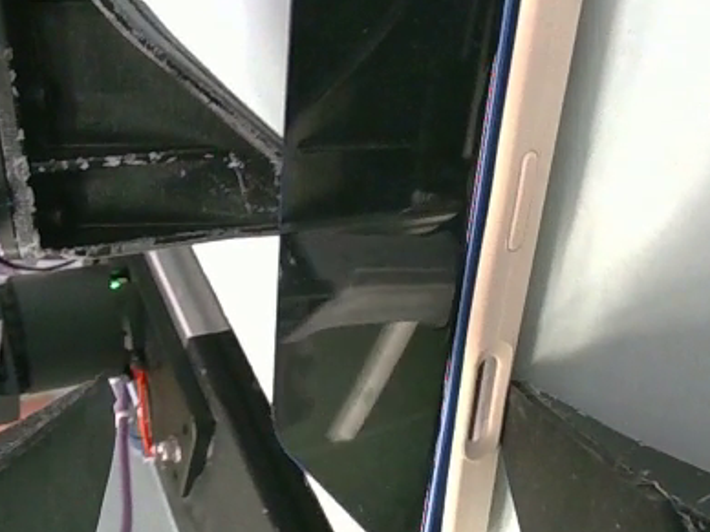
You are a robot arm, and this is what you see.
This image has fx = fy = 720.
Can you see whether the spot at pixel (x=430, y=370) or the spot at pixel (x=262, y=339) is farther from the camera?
The spot at pixel (x=262, y=339) is more distant.

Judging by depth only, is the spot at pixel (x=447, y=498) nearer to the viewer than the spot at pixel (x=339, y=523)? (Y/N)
Y

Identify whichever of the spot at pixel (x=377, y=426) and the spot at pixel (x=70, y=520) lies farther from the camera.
I think the spot at pixel (x=377, y=426).

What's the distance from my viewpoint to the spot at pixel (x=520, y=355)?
Looks like 5.9 in.

